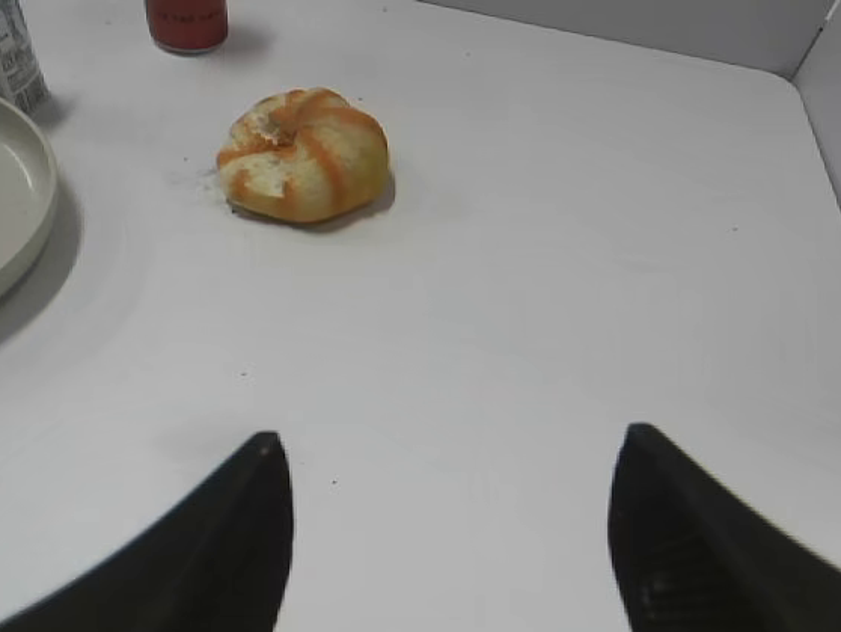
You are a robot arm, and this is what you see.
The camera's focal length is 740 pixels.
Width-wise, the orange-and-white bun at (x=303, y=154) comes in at one hundred three millimetres.
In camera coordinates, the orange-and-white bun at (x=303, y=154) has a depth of four hundred thirty-five millimetres.
